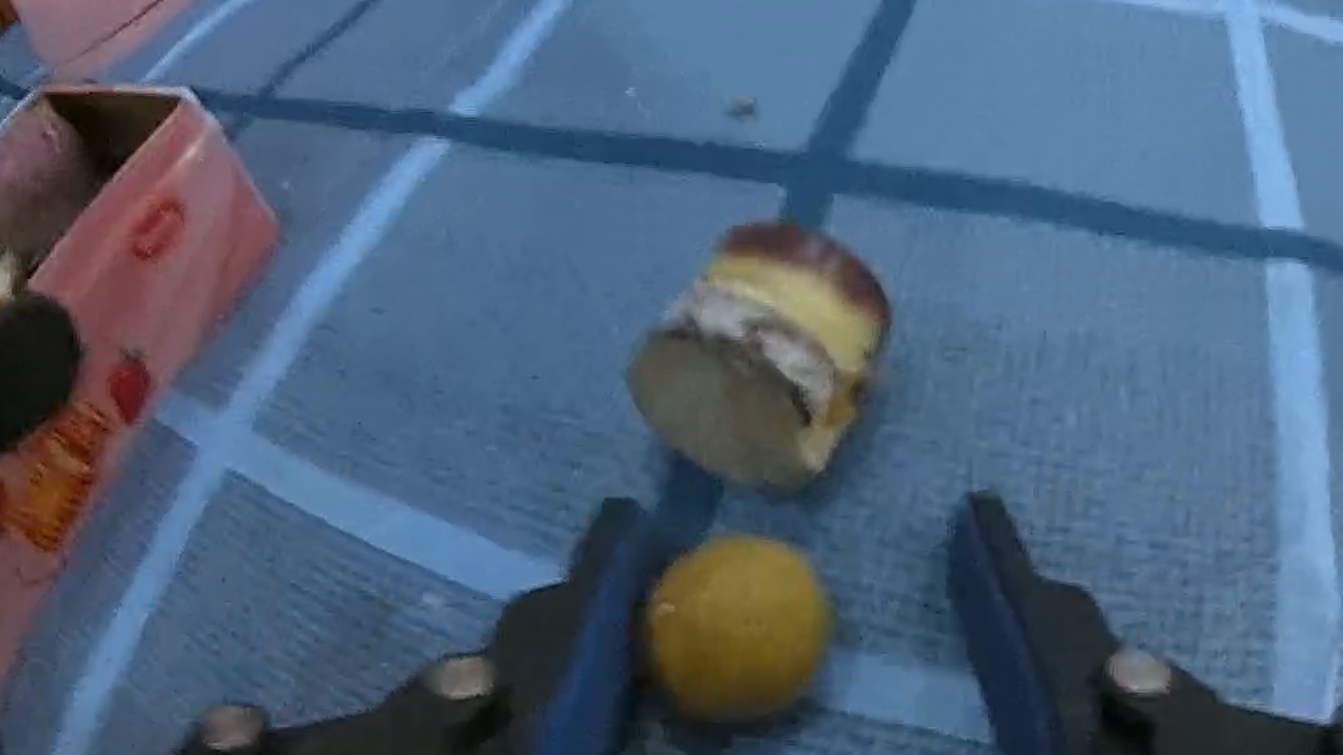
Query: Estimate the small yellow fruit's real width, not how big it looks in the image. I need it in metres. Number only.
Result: 0.026
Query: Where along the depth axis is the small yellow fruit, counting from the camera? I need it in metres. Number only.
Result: 0.099
